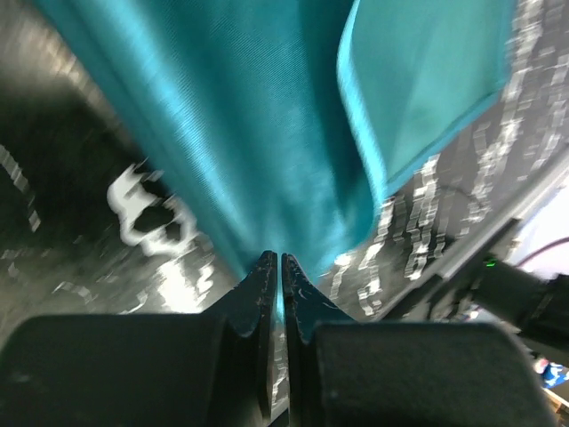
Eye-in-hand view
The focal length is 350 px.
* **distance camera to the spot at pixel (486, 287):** 15 inches
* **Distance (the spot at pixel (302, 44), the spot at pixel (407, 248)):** 8 inches
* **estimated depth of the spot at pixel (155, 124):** 4 inches
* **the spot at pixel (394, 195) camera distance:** 9 inches
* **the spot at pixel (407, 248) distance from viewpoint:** 11 inches
